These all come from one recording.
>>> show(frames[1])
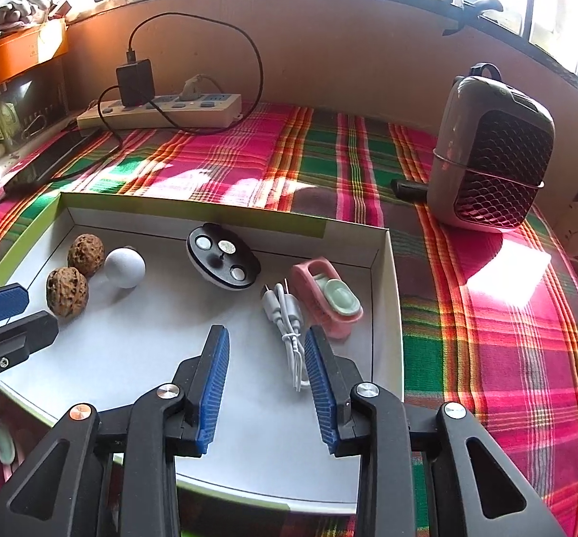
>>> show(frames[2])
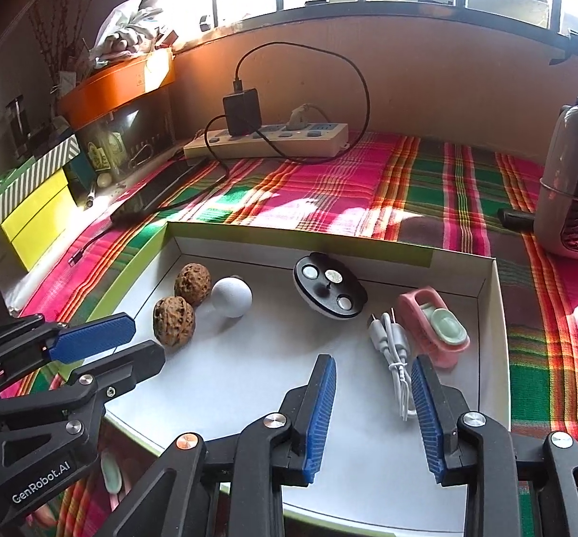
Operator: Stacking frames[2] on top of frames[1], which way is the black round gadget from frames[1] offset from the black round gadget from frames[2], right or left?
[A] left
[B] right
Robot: [A]
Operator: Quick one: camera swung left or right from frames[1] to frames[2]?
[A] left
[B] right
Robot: [A]
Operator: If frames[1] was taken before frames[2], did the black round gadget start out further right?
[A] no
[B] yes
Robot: [A]
